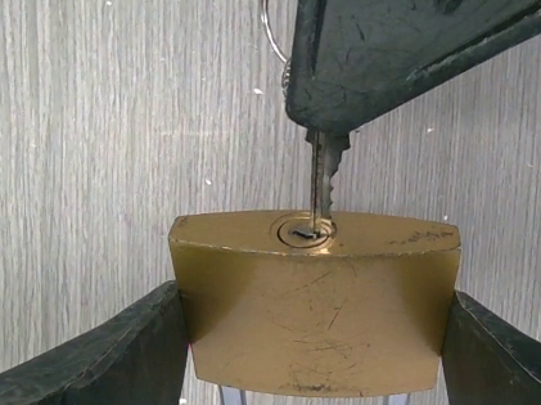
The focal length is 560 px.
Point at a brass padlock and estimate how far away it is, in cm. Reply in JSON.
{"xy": [318, 313], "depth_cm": 13.1}
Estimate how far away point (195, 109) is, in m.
0.265
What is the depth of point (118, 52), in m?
0.257
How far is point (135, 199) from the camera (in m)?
0.267
